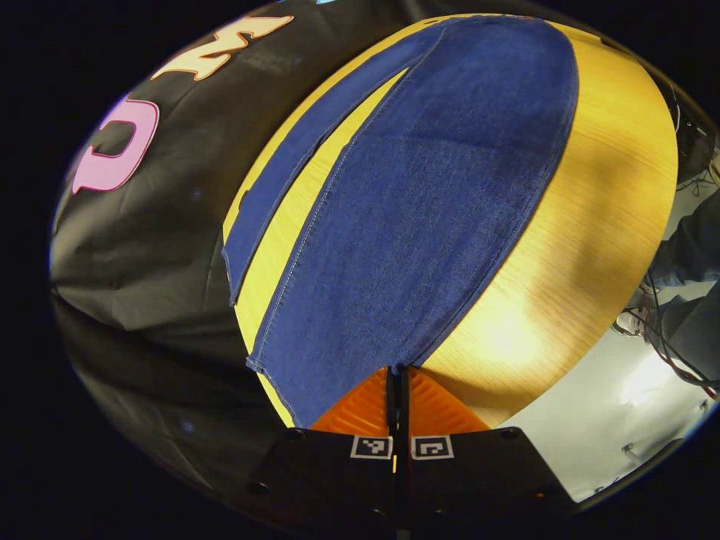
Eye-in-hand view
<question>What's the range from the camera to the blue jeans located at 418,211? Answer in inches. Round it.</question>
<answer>roughly 6 inches</answer>
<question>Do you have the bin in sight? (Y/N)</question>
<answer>N</answer>
